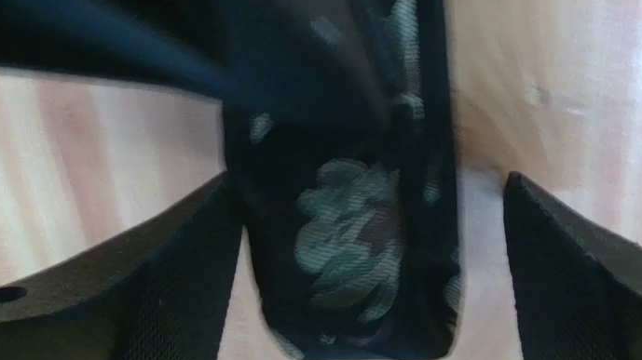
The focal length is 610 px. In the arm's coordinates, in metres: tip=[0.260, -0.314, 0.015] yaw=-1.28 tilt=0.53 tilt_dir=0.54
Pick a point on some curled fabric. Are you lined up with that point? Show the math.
Curled fabric: at (349, 193)
Going straight down, the gripper lands at: (373, 187)
Offset right in the picture ~ -0.002 m
Offset up in the picture ~ 0.008 m
Picture right, in the arm's axes = (cos(yaw), sin(yaw)) = (cos(-1.28), sin(-1.28)) = (0.287, -0.958)
Picture up, in the arm's axes = (-sin(yaw), cos(yaw)) = (0.958, 0.287)
Move = offset right * picture right + offset up * picture up = -0.002 * (0.287, -0.958) + 0.008 * (0.958, 0.287) = (0.007, 0.004) m
Target = tip + move = (0.260, -0.314) + (0.007, 0.004) = (0.267, -0.310) m
Distance to move = sqrt(0.007**2 + 0.004**2) = 0.008 m
Lined up (within 0.02 m)? 0.008 < 0.02, so yes
